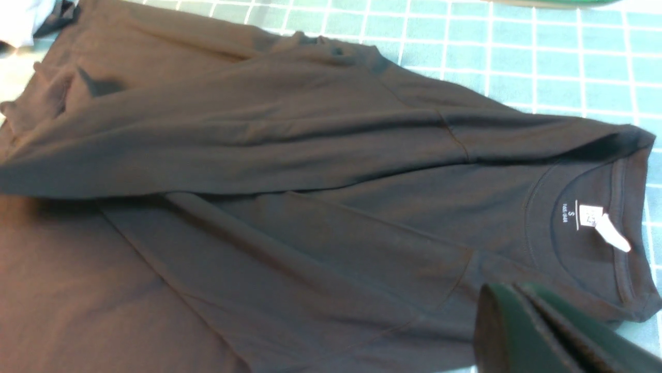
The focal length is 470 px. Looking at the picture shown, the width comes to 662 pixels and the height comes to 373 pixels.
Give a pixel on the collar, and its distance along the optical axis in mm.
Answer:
(628, 206), 433 mm

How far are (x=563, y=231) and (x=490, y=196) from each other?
0.07m

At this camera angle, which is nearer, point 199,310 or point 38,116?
point 199,310

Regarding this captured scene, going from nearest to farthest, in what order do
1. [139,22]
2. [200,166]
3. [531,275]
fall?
1. [531,275]
2. [200,166]
3. [139,22]

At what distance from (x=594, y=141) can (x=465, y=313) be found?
22.0 centimetres

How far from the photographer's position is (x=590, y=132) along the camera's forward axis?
471 millimetres

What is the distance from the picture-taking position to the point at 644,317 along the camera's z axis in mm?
386

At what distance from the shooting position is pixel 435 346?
39.2 cm

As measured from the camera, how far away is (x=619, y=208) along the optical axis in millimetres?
432

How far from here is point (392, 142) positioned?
1.600 feet

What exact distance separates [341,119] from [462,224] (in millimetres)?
167

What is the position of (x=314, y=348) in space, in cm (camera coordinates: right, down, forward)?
(-2.2, 13.0, 40.0)

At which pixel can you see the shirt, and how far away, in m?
(289,218), 0.456 m

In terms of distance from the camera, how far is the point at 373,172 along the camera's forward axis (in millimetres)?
473

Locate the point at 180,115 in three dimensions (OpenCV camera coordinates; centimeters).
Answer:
(-17.8, -8.9, 52.3)

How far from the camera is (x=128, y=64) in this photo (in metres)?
0.57

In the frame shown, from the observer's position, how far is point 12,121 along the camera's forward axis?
54.7 centimetres

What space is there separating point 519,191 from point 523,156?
40 mm
